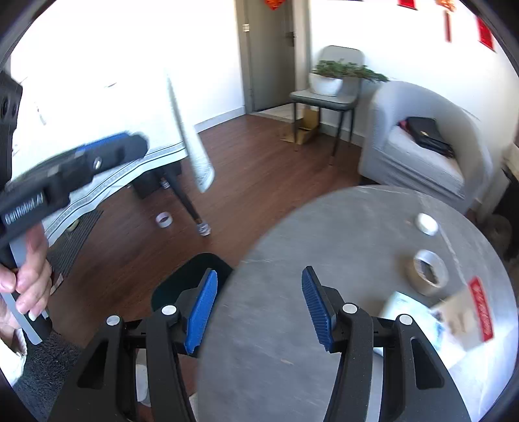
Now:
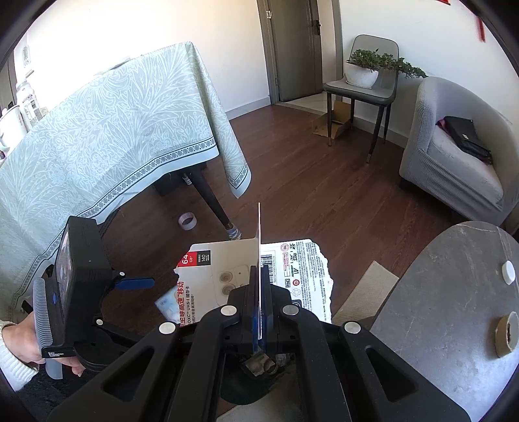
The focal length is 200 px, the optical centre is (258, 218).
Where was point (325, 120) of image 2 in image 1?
[292, 127]
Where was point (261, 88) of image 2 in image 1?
[236, 99]
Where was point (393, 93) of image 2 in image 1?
[356, 99]
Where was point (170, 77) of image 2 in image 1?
[149, 95]
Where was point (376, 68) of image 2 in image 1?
[338, 77]
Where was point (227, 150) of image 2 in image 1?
[193, 152]
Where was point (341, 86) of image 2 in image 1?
[306, 95]
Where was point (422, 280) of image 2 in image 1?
[307, 217]
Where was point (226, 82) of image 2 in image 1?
[203, 94]
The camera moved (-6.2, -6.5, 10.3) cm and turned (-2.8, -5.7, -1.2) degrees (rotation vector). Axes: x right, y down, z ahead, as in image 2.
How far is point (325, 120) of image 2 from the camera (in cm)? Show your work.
In image 1: (292, 127)
Lens distortion: too large to triangulate
Depth by eye ≈ 137.9 cm
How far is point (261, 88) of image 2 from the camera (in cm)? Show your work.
In image 1: (236, 99)
Lens distortion: too large to triangulate
Depth by eye ≈ 179.6 cm
